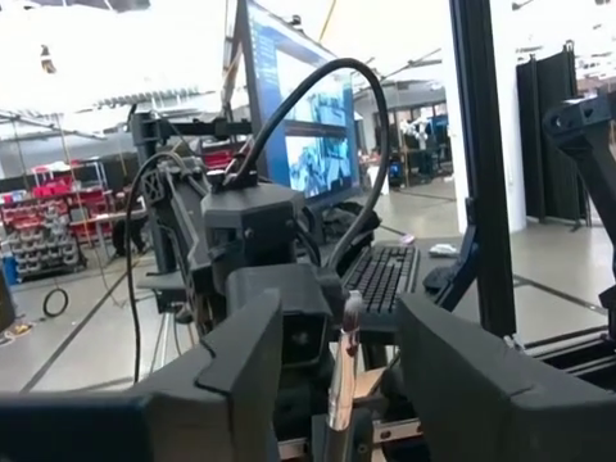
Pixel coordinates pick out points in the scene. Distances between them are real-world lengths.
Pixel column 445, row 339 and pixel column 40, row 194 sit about 233 in from each other.
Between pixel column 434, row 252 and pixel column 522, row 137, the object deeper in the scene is pixel column 522, row 137.
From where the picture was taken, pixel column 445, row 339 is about 3 in away.
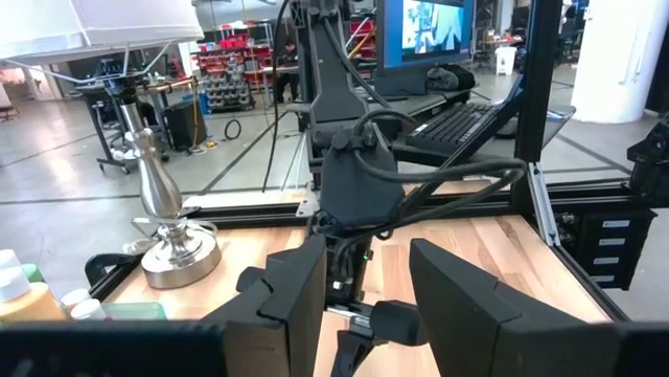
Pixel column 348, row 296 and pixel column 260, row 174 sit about 124 in from each other.
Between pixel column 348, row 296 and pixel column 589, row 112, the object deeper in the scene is pixel column 589, row 112.
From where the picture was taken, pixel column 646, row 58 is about 132 in away.
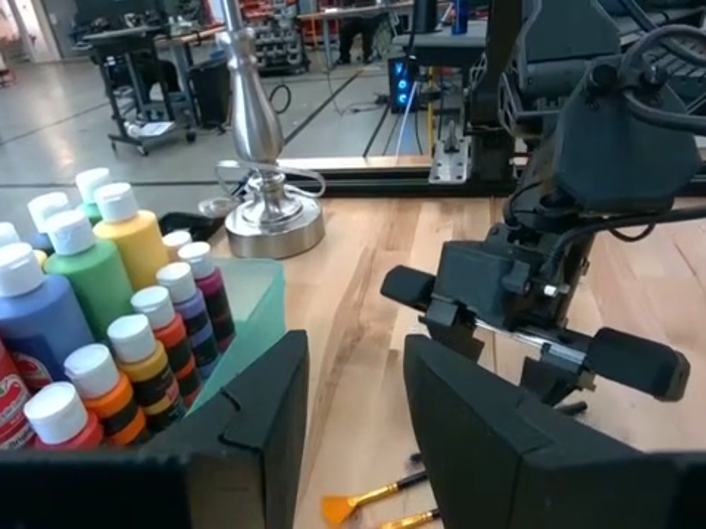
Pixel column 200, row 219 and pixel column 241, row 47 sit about 9 in from each other.
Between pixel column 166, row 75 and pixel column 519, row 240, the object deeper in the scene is pixel column 166, row 75.
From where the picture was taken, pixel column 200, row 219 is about 24 in away.
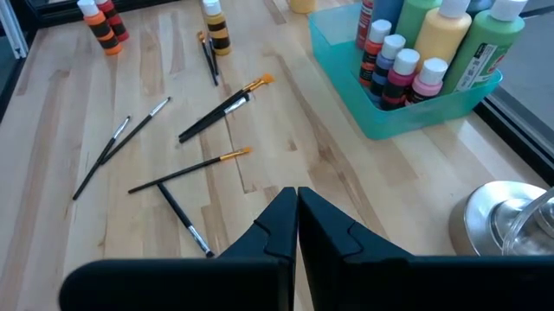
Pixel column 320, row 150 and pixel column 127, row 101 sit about 13 in from each other.
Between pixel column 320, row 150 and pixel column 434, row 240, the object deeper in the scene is pixel column 320, row 150.
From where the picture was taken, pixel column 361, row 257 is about 2 in away.
